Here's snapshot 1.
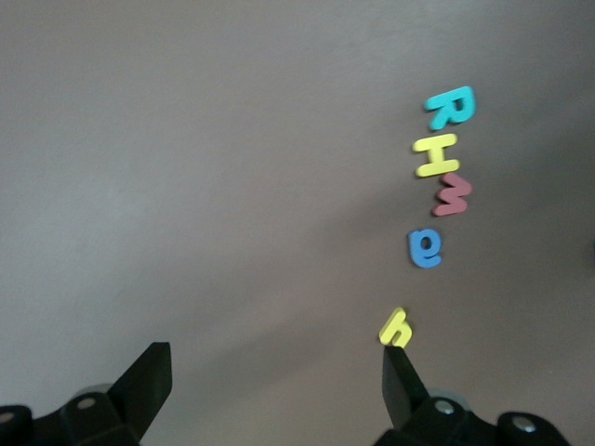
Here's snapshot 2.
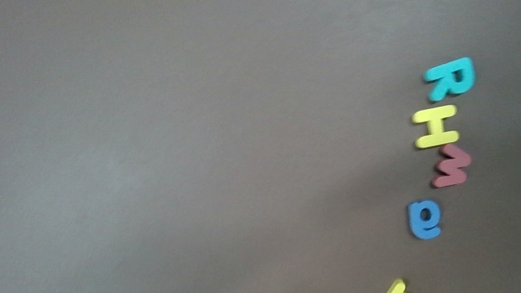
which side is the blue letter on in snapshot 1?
Right

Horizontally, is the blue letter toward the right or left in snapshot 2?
Right

